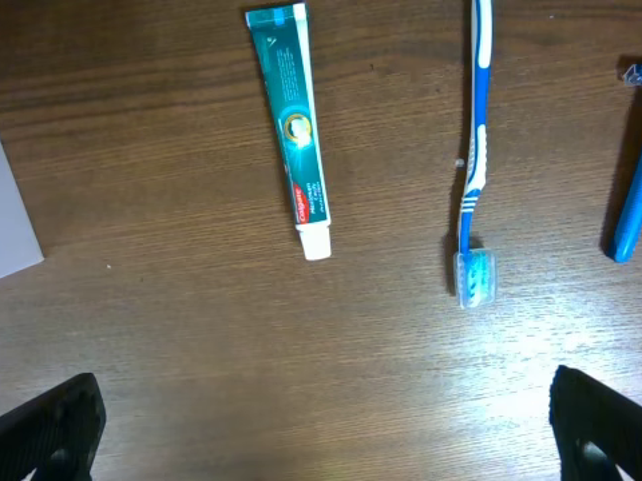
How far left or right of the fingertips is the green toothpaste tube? My estimate is 0.020 m to the left.
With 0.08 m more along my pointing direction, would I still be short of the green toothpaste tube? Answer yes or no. yes
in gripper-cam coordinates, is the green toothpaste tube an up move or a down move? Nudge it up.
